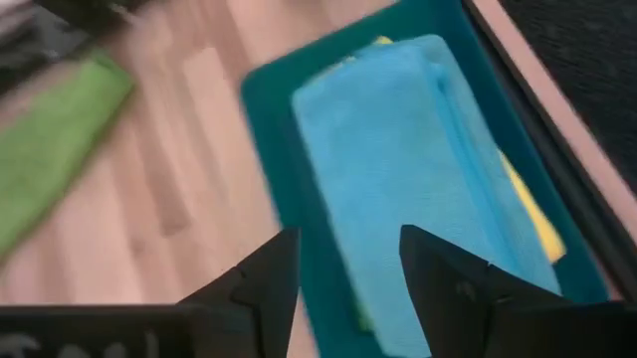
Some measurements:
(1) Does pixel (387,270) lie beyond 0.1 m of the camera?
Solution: yes
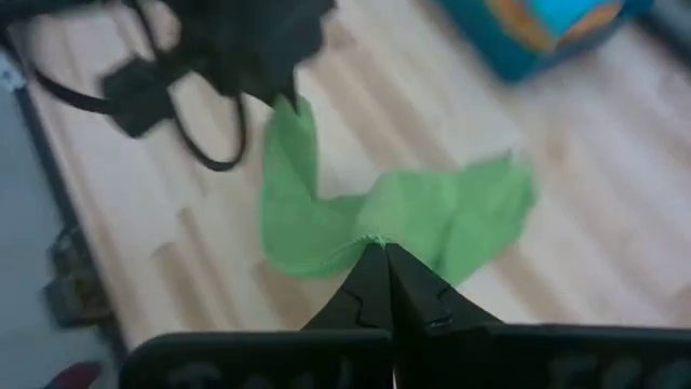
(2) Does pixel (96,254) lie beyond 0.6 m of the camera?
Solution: no
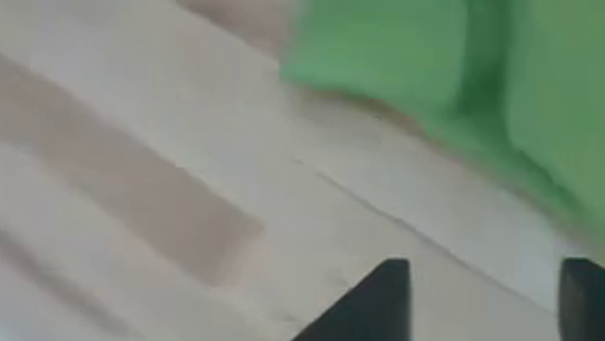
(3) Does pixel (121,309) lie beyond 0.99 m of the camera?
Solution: no
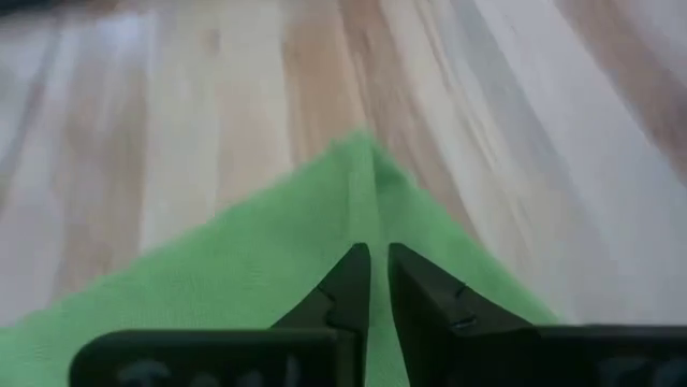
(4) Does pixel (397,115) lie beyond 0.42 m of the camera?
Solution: no
